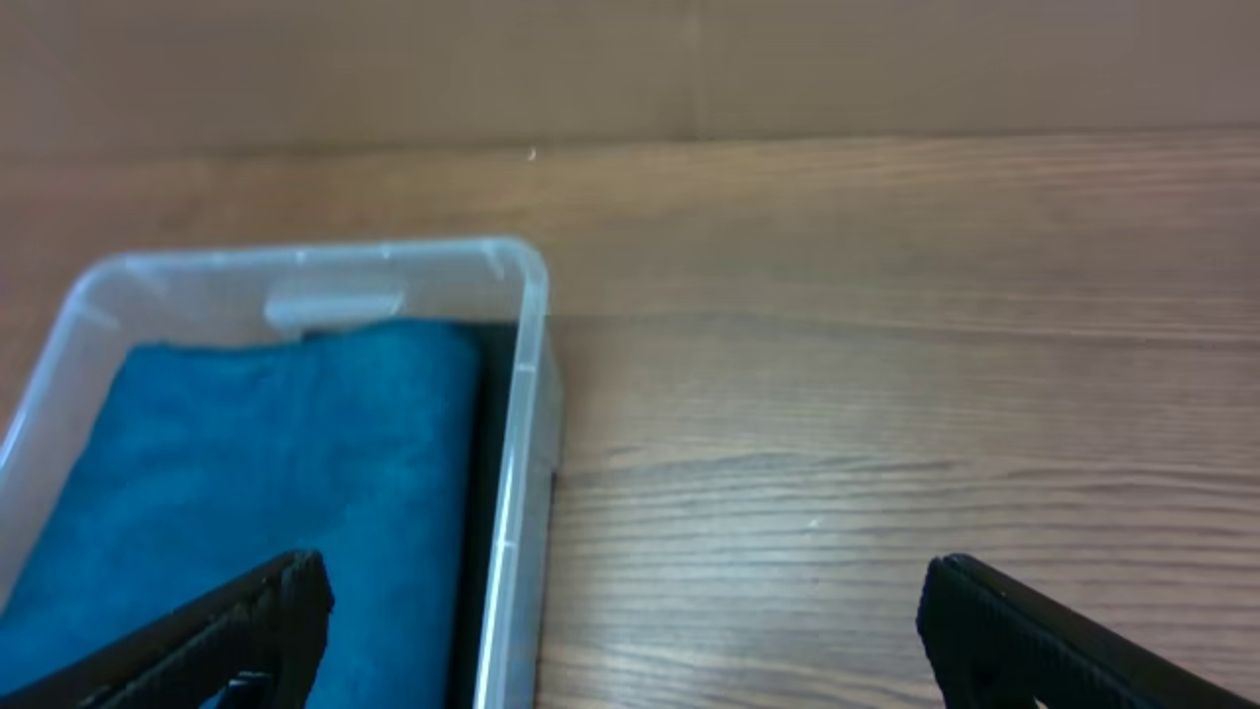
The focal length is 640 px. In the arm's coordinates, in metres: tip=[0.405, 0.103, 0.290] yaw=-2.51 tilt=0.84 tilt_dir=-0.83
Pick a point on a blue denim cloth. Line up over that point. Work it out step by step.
Blue denim cloth: pixel (272, 450)
Where the gripper would land: (688, 615)
Offset right in the picture ≈ -0.199 m
Offset up in the picture ≈ 0.072 m
Picture right, in the arm's axes = (cos(yaw), sin(yaw)) = (cos(-2.51), sin(-2.51)) = (-0.807, -0.590)
Picture up, in the arm's axes = (-sin(yaw), cos(yaw)) = (0.590, -0.807)
Move = offset right × picture right + offset up × picture up = -0.199 × (-0.807, -0.590) + 0.072 × (0.590, -0.807) = (0.203, 0.059) m
Target = tip + move = (0.405, 0.103) + (0.203, 0.059) = (0.608, 0.162) m
Length of the move = √(0.203² + 0.059²) = 0.211 m
Lined up to begin with (within 0.02 m)? 0.211 ≥ 0.02, so no
